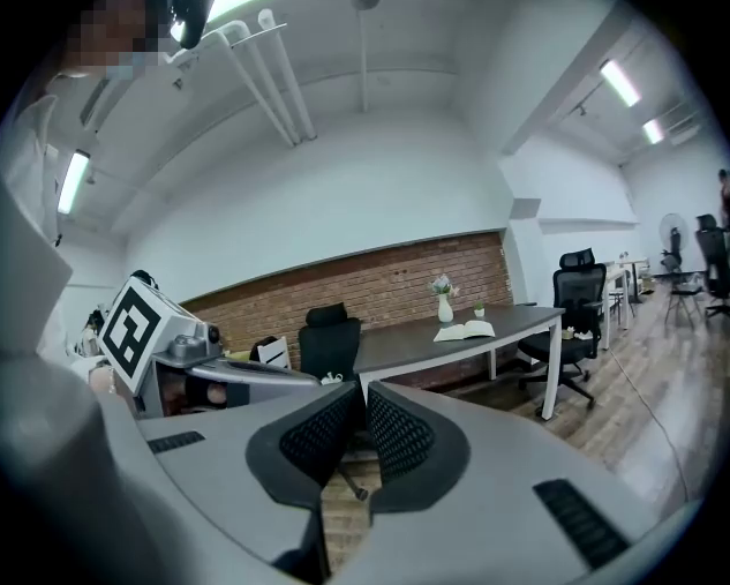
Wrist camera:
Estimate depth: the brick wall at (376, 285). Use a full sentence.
The distance between the lens and the brick wall at (376, 285) is 1.50 meters.
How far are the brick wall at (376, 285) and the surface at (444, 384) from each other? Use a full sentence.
The distance of the brick wall at (376, 285) from the surface at (444, 384) is about 1.13 meters.
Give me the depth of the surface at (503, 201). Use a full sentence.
The surface at (503, 201) sits 1.27 meters from the camera.
